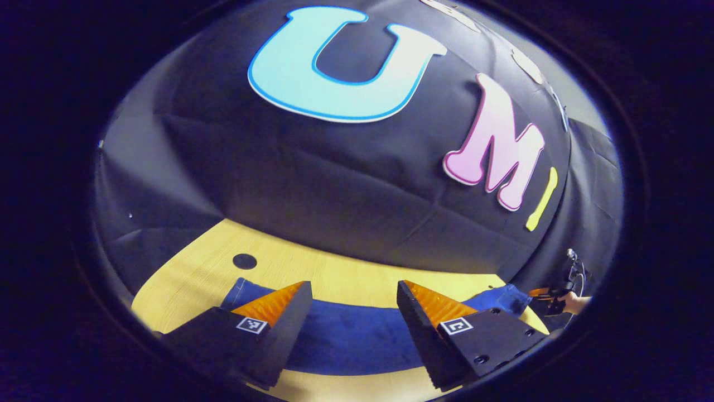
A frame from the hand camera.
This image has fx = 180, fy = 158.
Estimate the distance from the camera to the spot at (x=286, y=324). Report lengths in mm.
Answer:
79
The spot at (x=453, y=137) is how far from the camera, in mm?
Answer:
216
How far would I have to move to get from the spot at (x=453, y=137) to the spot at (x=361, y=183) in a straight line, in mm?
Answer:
160
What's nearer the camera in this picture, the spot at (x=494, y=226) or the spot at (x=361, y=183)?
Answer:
spot at (x=361, y=183)
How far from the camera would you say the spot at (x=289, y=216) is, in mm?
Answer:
303
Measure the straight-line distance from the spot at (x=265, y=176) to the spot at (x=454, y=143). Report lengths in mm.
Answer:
296
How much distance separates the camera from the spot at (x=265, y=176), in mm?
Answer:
254
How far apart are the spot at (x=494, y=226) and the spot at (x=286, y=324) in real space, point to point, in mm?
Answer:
457
